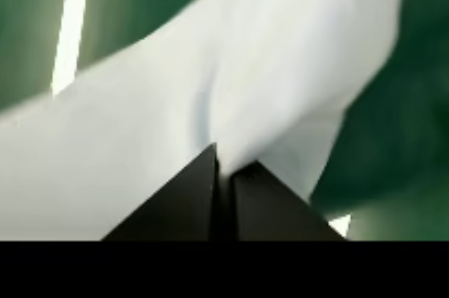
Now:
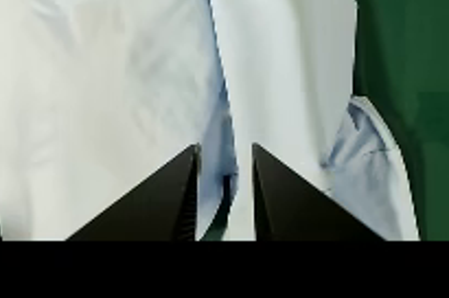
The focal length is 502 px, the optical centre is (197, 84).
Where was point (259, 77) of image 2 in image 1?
out of view
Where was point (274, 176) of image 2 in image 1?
on the gripper
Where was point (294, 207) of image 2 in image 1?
on the gripper
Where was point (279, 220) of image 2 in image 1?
on the gripper
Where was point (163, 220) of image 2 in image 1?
on the gripper
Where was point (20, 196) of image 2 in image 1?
out of view
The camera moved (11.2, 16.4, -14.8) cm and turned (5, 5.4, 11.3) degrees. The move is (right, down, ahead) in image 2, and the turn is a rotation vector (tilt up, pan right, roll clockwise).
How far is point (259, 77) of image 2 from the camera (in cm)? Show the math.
Same point in image 1: out of view, so can't triangulate
Depth ≈ 32.1 cm
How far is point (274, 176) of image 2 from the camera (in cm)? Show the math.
Same point in image 1: it moves with the camera, so can't triangulate
Depth ≈ 14.3 cm
